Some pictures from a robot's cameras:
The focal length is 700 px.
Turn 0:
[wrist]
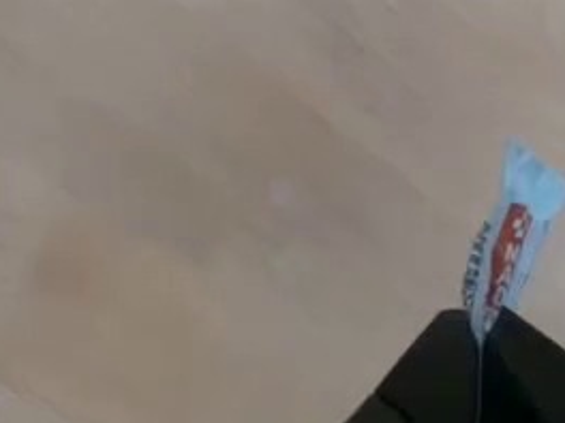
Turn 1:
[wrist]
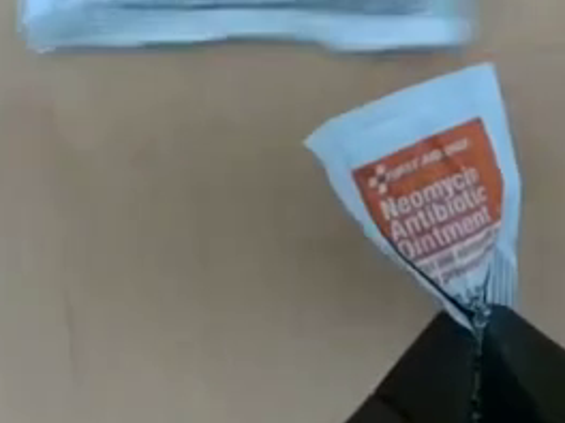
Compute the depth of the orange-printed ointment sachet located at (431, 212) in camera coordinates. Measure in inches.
4.1
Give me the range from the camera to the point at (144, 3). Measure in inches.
4.1
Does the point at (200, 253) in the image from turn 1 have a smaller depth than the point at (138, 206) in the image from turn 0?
Yes.
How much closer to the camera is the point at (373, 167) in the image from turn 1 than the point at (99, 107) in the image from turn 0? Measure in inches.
2.3
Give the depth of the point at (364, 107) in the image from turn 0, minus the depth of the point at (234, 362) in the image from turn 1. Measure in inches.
1.7
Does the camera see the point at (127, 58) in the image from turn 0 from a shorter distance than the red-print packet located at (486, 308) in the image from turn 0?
No.
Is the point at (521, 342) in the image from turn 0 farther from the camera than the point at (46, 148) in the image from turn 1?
No.
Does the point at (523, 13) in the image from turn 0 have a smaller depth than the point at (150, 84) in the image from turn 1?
No.
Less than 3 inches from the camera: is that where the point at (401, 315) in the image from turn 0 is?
No.
